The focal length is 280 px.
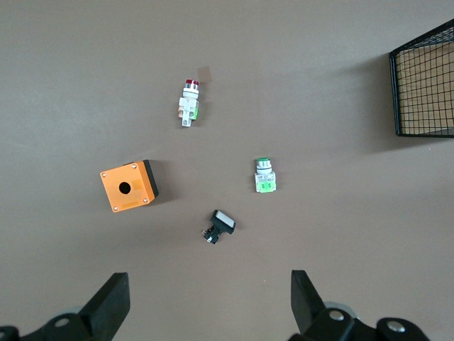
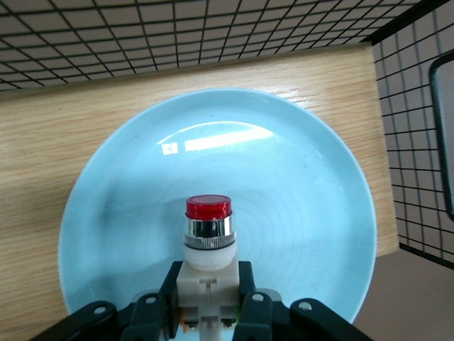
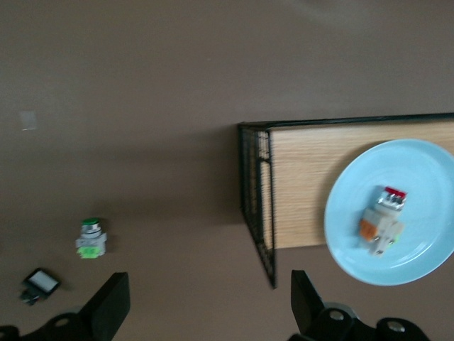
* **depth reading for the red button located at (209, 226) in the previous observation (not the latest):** 0.134 meters
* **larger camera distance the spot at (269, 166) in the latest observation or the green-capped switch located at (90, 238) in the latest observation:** the green-capped switch located at (90, 238) in the latest observation
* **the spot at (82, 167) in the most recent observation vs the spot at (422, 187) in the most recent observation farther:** the spot at (82, 167) in the most recent observation
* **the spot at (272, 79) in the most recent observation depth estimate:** 0.467 meters
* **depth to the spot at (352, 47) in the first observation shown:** 0.504 meters
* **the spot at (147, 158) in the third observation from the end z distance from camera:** 0.544 meters
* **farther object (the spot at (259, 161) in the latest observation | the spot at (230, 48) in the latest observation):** the spot at (230, 48) in the latest observation
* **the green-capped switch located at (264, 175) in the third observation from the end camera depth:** 0.518 meters
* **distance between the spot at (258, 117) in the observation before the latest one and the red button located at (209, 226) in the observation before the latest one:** 0.075 meters
